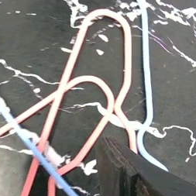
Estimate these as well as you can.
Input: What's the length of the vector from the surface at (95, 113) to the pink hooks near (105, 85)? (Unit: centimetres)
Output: Roughly 2.1 cm
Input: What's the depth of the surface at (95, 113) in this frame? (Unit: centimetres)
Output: Roughly 21.2 cm
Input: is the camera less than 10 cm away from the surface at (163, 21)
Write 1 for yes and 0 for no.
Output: 0
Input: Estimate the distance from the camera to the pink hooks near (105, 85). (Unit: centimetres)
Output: Roughly 21.8 cm
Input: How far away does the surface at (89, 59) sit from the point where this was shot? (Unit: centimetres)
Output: Roughly 22.3 cm
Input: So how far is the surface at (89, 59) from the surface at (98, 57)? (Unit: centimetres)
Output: Roughly 0.6 cm
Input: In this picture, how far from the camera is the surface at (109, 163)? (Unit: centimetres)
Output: Roughly 12.9 cm
